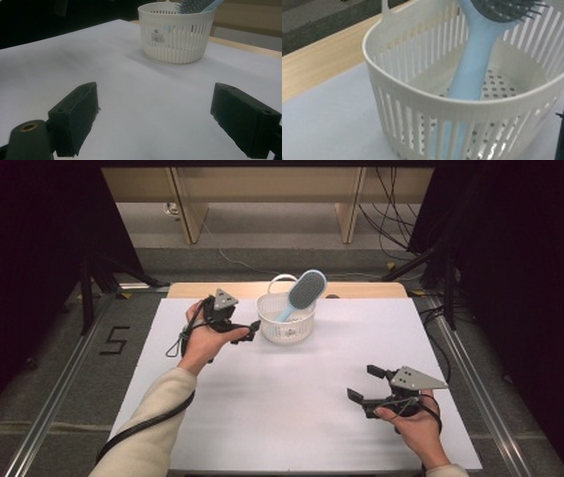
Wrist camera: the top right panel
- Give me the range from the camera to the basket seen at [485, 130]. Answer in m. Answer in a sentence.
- Relative to the camera, the basket seen at [485, 130] sits at a depth of 0.175 metres.
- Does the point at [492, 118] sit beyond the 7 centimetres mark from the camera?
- yes
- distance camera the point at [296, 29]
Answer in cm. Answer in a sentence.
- The point at [296, 29] is at a depth of 155.6 centimetres.
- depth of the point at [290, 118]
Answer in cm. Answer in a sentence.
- The distance from the camera to the point at [290, 118] is 27.0 centimetres.
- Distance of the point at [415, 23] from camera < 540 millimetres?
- yes
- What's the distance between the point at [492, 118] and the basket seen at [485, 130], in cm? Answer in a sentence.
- The segment joining the point at [492, 118] and the basket seen at [485, 130] has a length of 1.3 centimetres.
